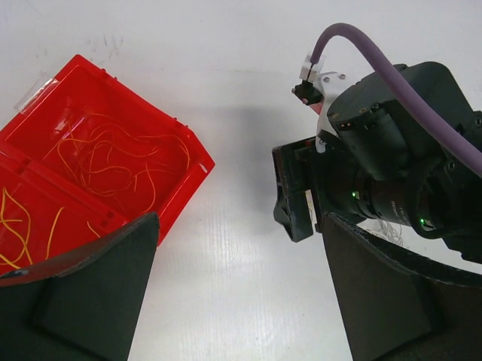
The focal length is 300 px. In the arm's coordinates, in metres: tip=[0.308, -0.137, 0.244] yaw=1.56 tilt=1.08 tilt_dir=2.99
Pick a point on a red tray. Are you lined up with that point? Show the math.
Red tray: at (126, 161)
Going straight down, the gripper lands at: (195, 230)
Error right in the picture ≈ -0.086 m
Error up in the picture ≈ 0.082 m
Picture right, in the arm's axes = (cos(yaw), sin(yaw)) = (cos(1.56), sin(1.56)) = (0.011, 1.000)
Picture up, in the arm's axes = (-sin(yaw), cos(yaw)) = (-1.000, 0.011)
Move = error right × picture right + error up × picture up = -0.086 × (0.011, 1.000) + 0.082 × (-1.000, 0.011) = (-0.083, -0.085) m
New position = tip + move = (0.308, -0.137) + (-0.083, -0.085) = (0.225, -0.222) m
Length of the move = √((-0.083)² + (-0.085)²) = 0.119 m
Lined up (within 0.02 m)? 0.119 ≥ 0.02, so no
